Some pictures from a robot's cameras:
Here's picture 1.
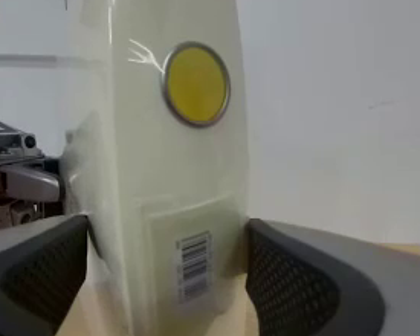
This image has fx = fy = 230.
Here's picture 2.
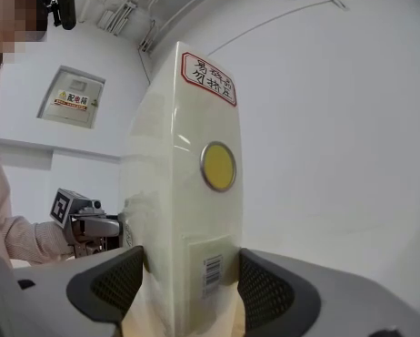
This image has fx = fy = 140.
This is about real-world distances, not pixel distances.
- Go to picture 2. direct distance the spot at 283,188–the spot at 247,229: 222 mm
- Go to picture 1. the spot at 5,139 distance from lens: 216 mm
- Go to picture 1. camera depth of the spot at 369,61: 393 mm
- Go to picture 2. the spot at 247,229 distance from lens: 557 mm
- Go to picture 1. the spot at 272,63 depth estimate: 505 mm
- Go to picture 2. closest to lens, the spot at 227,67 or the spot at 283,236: the spot at 283,236
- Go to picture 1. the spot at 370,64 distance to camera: 394 mm
